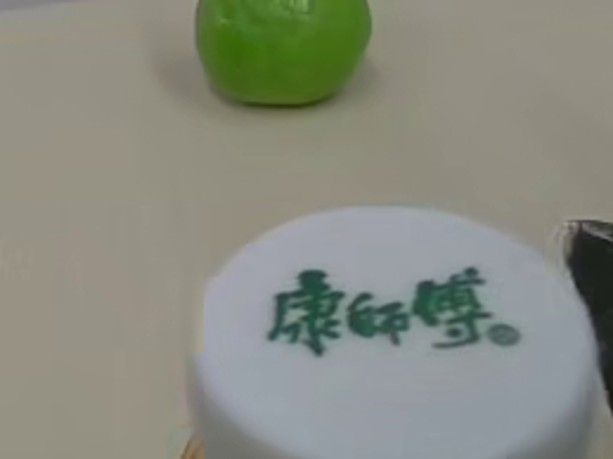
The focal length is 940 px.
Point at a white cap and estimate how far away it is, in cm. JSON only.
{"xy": [389, 429], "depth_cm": 6.6}
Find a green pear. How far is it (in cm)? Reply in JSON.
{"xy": [285, 20], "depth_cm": 36.9}
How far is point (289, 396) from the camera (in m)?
0.068
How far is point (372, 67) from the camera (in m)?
0.419
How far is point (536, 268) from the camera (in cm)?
8.1
